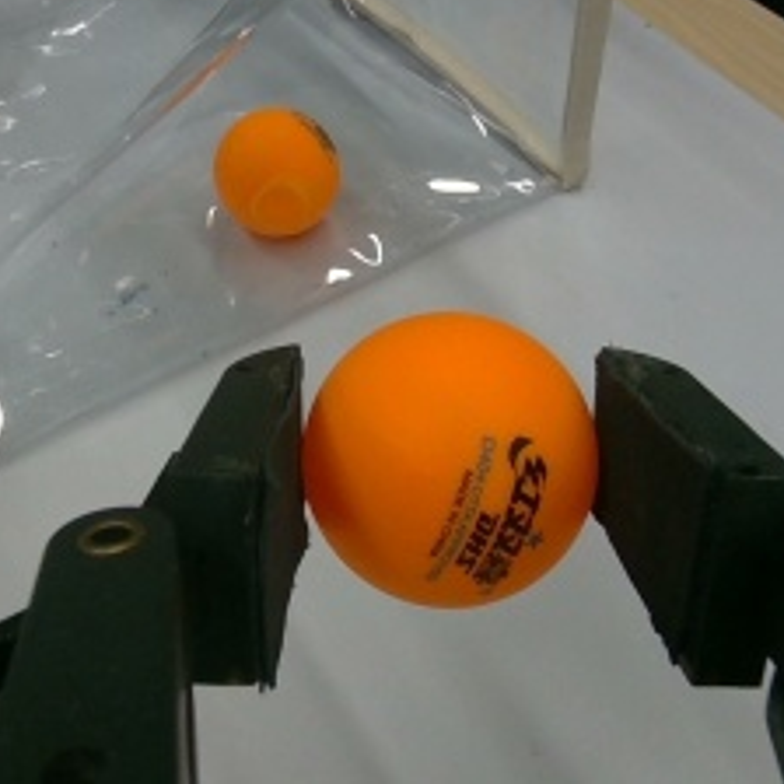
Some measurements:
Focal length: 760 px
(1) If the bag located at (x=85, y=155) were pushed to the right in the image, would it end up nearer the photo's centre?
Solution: yes
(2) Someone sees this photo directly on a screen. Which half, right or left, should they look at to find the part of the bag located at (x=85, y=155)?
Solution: left
